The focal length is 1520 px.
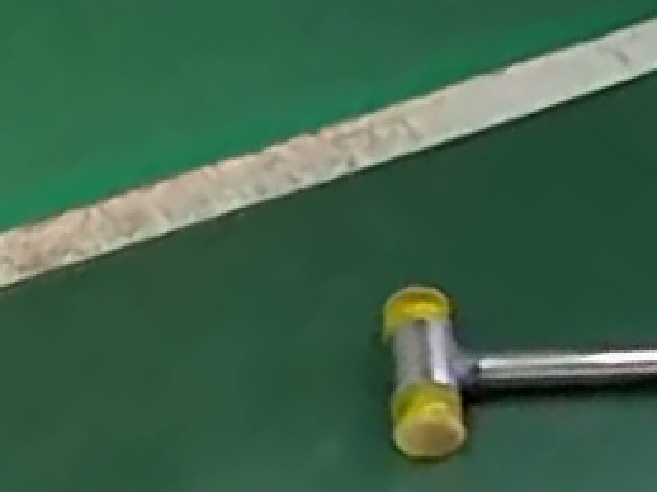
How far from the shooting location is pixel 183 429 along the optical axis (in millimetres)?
538

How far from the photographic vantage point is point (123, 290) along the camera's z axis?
1.907 feet

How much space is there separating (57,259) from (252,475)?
13.5 cm

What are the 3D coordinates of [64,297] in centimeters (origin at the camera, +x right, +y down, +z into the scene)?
(-10.1, 2.0, 58.0)

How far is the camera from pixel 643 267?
605 millimetres

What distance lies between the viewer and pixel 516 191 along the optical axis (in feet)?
1.966

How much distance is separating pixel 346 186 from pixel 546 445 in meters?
0.146

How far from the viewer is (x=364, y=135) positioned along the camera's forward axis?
640mm

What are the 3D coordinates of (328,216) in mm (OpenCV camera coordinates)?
(0, -12, 605)

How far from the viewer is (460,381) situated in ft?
1.720

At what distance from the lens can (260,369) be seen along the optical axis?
557 mm

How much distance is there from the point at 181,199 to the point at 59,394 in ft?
0.358

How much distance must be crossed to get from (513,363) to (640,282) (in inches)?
3.96

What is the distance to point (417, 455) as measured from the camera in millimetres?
523

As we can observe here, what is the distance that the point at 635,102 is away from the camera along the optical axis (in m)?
0.604

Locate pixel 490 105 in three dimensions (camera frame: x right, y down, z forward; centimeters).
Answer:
(6.9, -6.0, 64.5)
